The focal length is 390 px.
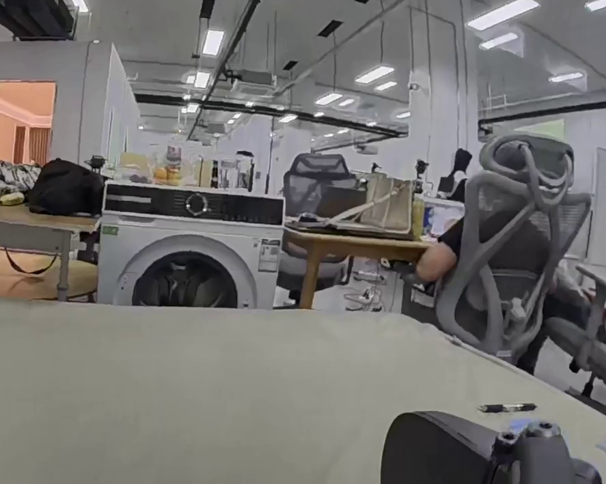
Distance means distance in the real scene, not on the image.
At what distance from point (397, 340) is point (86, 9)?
8404 millimetres

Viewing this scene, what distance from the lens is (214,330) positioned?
76.7cm

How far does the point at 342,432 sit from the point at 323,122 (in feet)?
27.935

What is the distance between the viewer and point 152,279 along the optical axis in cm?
118.5

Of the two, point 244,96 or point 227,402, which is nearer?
point 227,402

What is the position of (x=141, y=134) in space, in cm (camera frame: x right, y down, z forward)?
(-336.0, -235.2, 759.1)

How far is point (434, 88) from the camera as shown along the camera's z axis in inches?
244.15

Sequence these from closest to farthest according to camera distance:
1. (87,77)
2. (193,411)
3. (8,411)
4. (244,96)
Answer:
(8,411), (193,411), (87,77), (244,96)

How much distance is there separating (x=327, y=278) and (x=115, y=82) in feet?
18.239

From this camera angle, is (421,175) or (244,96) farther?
(244,96)

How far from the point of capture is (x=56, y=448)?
301 mm

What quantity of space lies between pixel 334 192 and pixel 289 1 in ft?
23.810

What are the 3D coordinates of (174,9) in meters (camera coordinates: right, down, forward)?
(-2.317, -4.823, 6.773)

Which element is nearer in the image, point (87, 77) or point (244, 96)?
point (87, 77)

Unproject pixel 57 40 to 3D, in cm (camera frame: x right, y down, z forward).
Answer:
(-365.3, -328.3, 469.7)

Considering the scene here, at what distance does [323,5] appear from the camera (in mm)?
7330

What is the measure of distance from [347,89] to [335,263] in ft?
23.767

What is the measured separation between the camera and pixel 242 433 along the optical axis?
42.4 cm

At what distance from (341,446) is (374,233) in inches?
40.26

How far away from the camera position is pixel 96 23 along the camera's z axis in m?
6.409

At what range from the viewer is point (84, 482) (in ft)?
0.890

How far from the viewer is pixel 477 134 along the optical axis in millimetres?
6441

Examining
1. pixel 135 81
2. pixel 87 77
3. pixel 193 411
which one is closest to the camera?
pixel 193 411
